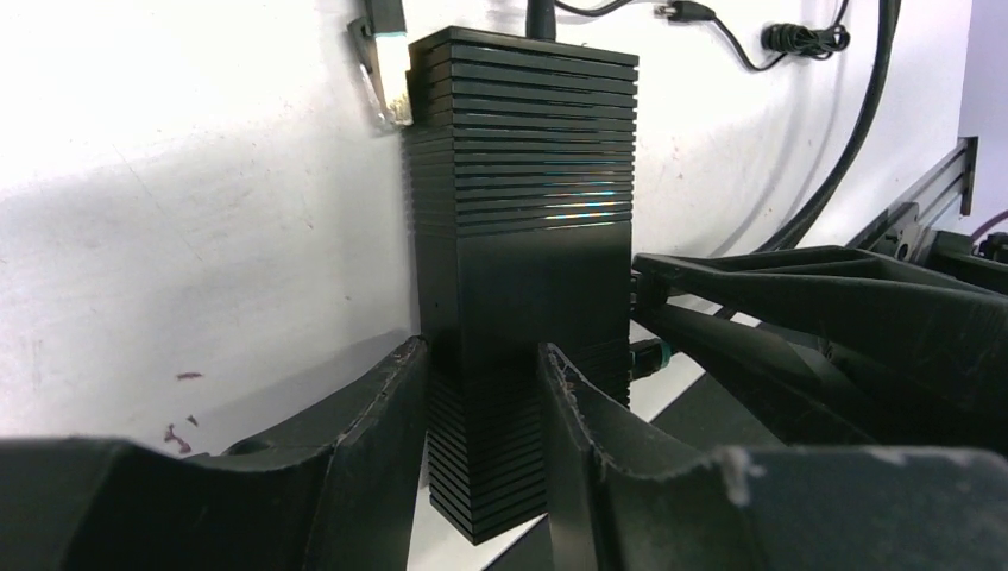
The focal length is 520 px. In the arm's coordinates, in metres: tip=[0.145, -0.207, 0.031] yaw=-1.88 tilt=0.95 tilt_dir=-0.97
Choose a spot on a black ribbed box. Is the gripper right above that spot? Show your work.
Black ribbed box: pixel (520, 136)
Where the gripper would land: (483, 350)
Error right in the picture ~ 0.008 m
Error up in the picture ~ 0.060 m
Picture right, in the arm's axes = (cos(yaw), sin(yaw)) = (cos(-1.88), sin(-1.88)) = (-0.304, -0.953)
Picture up, in the arm's axes = (-sin(yaw), cos(yaw)) = (0.953, -0.304)
Move = error right * picture right + error up * picture up = 0.008 * (-0.304, -0.953) + 0.060 * (0.953, -0.304) = (0.055, -0.026) m
New position = tip + move = (0.145, -0.207) + (0.055, -0.026) = (0.200, -0.233) m
Distance to move = sqrt(0.055**2 + (-0.026)**2) = 0.061 m
Lined up (within 0.02 m)? 0.061 >= 0.02, so no
